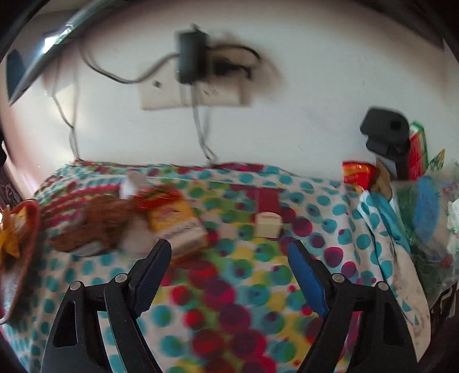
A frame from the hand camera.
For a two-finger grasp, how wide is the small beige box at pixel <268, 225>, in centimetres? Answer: 3.1 cm
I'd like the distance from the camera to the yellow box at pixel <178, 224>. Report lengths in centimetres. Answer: 18.8 cm
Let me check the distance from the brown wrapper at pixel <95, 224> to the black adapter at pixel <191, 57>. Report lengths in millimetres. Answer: 206 mm
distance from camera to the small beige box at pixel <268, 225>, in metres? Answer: 0.192 m
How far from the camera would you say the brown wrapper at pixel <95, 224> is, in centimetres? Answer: 13.7 cm
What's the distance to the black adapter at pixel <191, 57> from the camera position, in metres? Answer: 0.153 m
